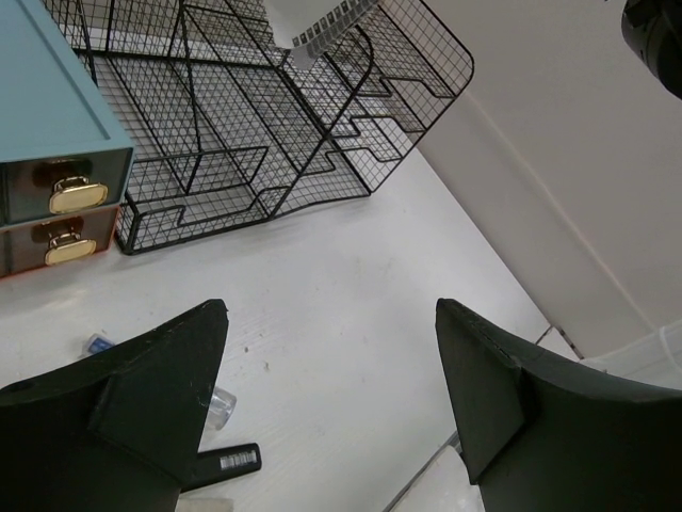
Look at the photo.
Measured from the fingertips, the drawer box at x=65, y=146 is 0.24 m away.
